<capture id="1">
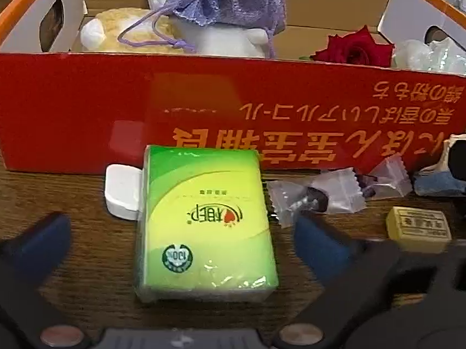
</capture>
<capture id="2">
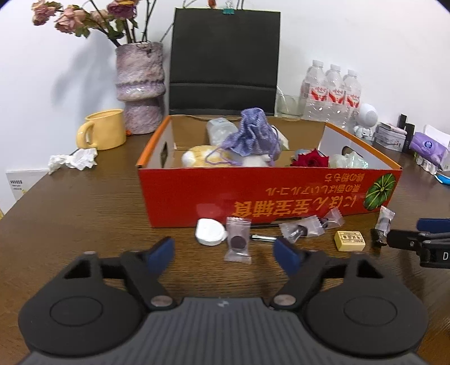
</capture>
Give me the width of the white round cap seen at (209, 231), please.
0.030 m
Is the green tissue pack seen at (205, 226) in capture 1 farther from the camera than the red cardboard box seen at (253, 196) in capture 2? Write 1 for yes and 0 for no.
0
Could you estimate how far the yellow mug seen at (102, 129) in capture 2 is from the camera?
0.384 m
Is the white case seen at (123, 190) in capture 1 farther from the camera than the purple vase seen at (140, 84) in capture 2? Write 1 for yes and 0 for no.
0
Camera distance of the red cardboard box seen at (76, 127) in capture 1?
0.186 m
